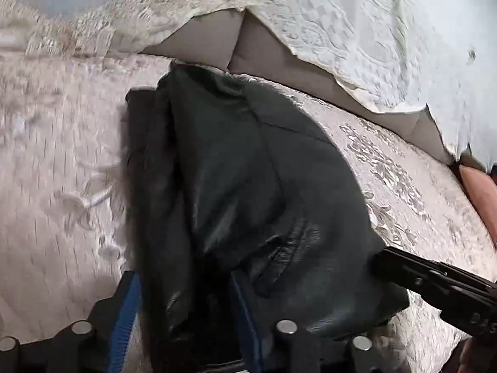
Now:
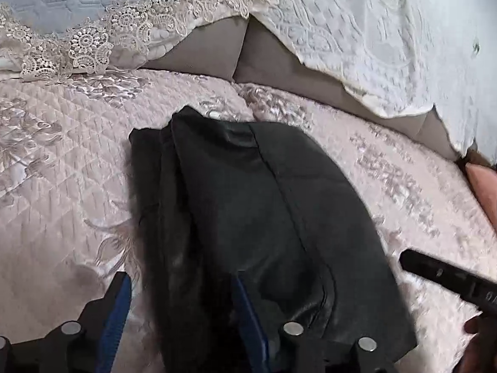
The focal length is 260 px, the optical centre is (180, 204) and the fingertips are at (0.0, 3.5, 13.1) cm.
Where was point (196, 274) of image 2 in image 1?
[176, 207]
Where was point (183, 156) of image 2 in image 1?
[174, 97]
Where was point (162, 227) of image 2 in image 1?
[148, 163]
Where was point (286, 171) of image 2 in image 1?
[272, 121]
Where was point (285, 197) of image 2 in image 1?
[269, 142]
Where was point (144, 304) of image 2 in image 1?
[126, 235]
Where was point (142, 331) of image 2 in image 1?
[121, 258]
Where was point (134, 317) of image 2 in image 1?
[114, 244]
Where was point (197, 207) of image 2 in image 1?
[184, 144]
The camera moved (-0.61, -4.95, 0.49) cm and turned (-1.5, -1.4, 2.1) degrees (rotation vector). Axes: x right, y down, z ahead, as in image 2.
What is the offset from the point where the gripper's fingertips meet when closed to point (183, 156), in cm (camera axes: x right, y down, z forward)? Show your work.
Same point in image 1: (174, 97)
Lens distortion: too large to triangulate
Depth by eye ≈ 18.6 cm
Right of the camera = (x - centre x) × depth / focal length = (183 - 180) × 18.6 / 260 = 0.2 cm
Down from the camera = (y - centre y) × depth / focal length = (156 - 204) × 18.6 / 260 = -3.4 cm
Offset = (right, down, depth) - fingertips = (0.2, -3.4, 18.6) - (0.0, 3.5, 13.1) = (0.2, -6.9, 5.5) cm
Between the fingers? no
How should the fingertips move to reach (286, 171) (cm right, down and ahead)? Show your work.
Same point in image 1: (272, 121)
Lens distortion: too large to triangulate
Depth by eye ≈ 18.4 cm
Right of the camera ≈ 8.0 cm
Down from the camera ≈ -2.5 cm
Offset = (right, down, depth) - fingertips = (8.0, -2.5, 18.4) - (0.0, 3.5, 13.1) = (8.0, -6.0, 5.3) cm
Between the fingers? no
